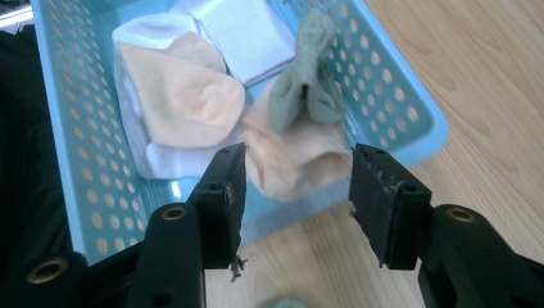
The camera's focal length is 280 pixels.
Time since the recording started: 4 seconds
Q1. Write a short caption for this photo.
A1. An open black gripper hovers over a blue basket of small cloth items on a wooden surface.

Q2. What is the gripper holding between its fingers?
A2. Nothing

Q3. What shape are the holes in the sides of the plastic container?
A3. Round or oval

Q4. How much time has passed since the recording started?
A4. 4 seconds have passed since the recording started.

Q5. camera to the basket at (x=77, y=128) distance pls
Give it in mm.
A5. 180

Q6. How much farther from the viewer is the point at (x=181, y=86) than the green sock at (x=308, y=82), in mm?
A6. 72

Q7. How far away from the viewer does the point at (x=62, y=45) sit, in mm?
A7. 205

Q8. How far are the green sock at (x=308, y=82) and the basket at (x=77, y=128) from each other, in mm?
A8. 151

